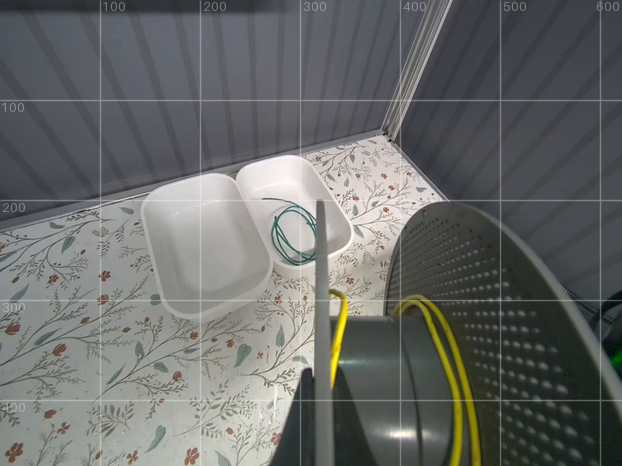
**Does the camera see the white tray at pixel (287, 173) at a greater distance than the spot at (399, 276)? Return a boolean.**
True

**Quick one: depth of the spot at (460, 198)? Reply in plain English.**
26.7in, roughly.

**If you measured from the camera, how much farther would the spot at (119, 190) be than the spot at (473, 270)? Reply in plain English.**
The gap is 18.2in.

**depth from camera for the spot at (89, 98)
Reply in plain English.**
The depth is 16.7in.

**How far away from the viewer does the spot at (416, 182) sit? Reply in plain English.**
Its depth is about 26.4in.

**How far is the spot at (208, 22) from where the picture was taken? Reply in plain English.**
Around 16.6in.

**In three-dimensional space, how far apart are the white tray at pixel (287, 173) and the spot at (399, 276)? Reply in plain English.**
I get 17.7in.

